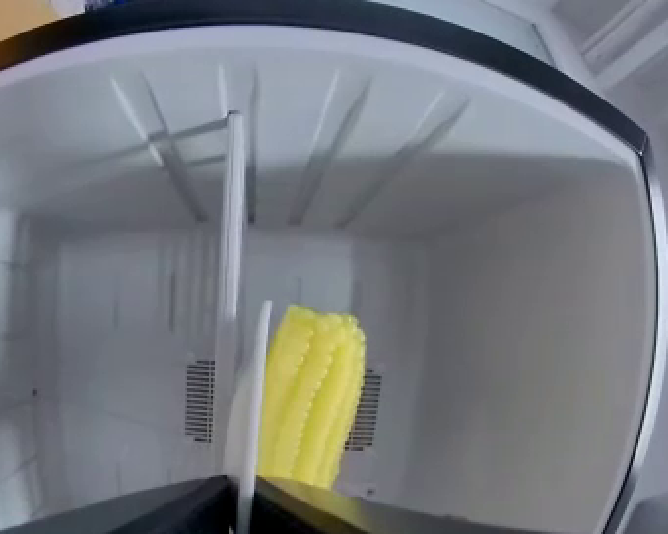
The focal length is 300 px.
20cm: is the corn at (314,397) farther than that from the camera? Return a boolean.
false
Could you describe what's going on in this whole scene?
The camera looks into a mostly empty, white compartment that resembles the inside of a fridge or freezer, with ridges along one wall and slotted vents at the back. A yellow, ridged object that looks like a piece of corn is at the gripper in the lower middle, beside a thin white upright piece. A dark rim curves around the opening of the compartment.
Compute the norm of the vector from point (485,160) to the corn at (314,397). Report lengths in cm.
13.5cm
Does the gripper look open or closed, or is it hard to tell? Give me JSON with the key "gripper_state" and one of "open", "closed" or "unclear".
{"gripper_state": "closed"}
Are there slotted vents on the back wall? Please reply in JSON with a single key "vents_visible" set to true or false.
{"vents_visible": true}
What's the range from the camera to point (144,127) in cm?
10.9cm
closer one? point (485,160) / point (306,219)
point (485,160)
